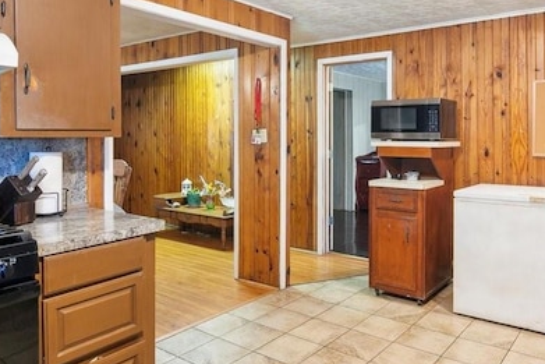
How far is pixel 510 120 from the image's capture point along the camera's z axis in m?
3.60

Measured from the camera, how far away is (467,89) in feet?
12.5

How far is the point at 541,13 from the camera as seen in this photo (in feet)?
11.1

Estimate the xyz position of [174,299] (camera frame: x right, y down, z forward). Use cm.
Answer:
(-75, 90, 383)

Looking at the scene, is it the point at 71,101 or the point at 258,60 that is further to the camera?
the point at 258,60

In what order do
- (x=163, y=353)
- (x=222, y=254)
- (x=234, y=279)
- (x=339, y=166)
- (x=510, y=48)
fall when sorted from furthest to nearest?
(x=339, y=166) > (x=222, y=254) > (x=234, y=279) > (x=510, y=48) > (x=163, y=353)

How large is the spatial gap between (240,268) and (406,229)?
1544 mm

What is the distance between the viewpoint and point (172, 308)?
143 inches

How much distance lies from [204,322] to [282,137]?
1.50 meters

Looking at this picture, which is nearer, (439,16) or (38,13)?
(38,13)

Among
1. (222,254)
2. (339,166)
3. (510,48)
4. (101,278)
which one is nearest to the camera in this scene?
(101,278)

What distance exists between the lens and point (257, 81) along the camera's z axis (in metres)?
3.92

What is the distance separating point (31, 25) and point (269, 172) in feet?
7.35

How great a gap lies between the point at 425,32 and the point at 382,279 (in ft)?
7.18

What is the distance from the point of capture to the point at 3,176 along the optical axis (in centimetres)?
228

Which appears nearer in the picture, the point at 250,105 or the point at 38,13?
the point at 38,13

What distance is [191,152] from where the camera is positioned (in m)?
6.39

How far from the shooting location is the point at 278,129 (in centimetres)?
384

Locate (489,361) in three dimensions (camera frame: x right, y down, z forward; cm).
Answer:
(124, 101, 266)

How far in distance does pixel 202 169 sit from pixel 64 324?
4.46 m

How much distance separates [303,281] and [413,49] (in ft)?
7.56

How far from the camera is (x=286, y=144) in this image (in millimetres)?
3855

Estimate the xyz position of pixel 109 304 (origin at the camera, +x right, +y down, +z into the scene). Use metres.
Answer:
(-0.65, 0.49, 2.02)
